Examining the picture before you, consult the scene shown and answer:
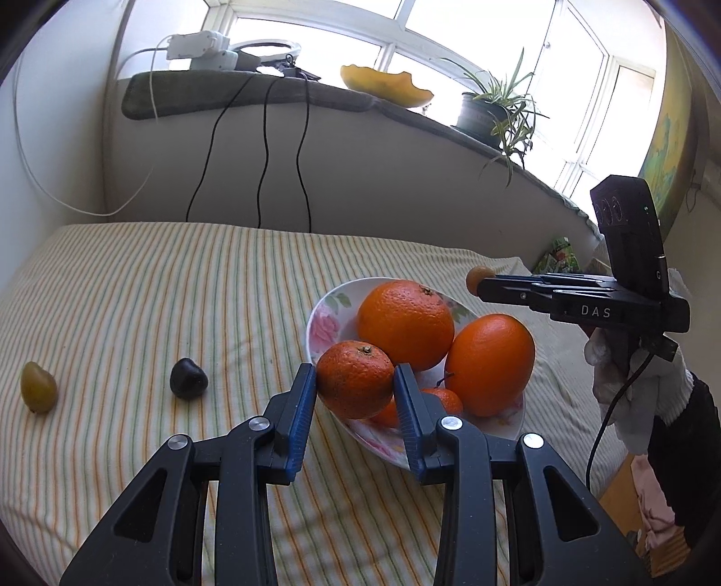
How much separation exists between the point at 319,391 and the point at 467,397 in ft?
0.330

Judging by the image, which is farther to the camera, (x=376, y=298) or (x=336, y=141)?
(x=336, y=141)

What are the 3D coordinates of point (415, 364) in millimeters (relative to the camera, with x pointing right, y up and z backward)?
(41, -44, -180)

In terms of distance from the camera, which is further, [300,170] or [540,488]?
[300,170]

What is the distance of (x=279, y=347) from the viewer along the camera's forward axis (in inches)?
7.86

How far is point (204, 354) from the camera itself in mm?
173

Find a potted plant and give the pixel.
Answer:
[489, 111]

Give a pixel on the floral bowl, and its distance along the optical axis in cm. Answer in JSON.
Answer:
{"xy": [326, 326], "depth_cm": 19.4}

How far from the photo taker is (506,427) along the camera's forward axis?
0.161m

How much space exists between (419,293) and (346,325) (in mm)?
60

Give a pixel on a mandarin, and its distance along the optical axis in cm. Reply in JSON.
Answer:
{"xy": [355, 380], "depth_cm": 11.2}

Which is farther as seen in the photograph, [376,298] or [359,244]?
[359,244]

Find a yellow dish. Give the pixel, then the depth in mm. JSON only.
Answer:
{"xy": [388, 86], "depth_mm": 367}

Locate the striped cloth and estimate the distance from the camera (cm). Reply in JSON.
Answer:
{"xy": [158, 293], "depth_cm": 19.5}

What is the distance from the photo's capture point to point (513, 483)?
0.058 metres

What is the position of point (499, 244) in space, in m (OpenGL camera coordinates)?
(0.402, 0.152, -0.687)

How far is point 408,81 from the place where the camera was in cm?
35.3

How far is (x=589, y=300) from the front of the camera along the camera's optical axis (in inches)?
4.71

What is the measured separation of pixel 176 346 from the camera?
16.8 centimetres

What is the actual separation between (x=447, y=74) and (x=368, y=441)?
4.805ft

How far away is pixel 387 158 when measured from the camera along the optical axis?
449 mm

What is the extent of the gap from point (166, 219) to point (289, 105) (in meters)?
0.279
